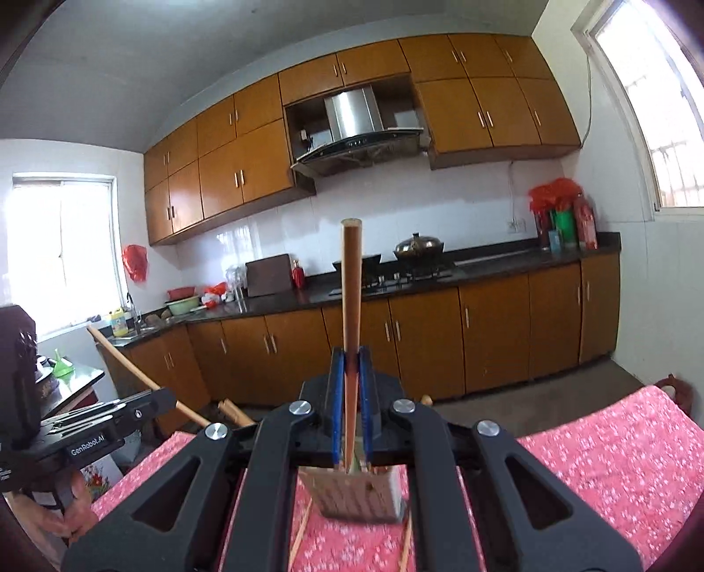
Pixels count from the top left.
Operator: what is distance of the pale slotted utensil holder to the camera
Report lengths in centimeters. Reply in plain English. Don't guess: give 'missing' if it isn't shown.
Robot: The z-distance from the camera to the pale slotted utensil holder is 28 centimetres.
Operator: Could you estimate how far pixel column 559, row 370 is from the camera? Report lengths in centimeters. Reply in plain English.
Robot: From where the picture was taken, pixel column 559, row 370 is about 128 centimetres away.
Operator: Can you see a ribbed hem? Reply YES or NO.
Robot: NO
